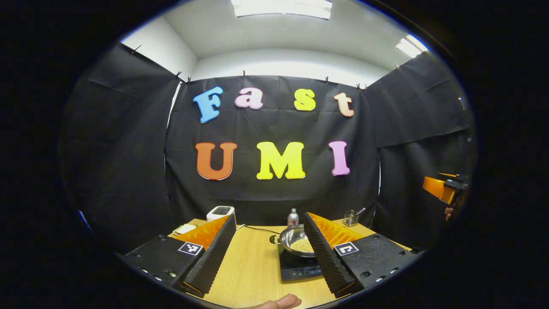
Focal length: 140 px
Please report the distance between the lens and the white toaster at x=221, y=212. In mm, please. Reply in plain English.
The camera depth at the white toaster at x=221, y=212 is 644 mm.

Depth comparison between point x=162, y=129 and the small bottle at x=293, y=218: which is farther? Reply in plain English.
Measured from the camera, the farther of point x=162, y=129 and the small bottle at x=293, y=218 is point x=162, y=129.

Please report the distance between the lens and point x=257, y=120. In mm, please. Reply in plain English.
Looking through the camera, point x=257, y=120 is about 1006 mm away.

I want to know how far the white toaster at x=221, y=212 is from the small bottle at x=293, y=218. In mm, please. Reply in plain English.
The distance from the white toaster at x=221, y=212 to the small bottle at x=293, y=218 is 385 mm.

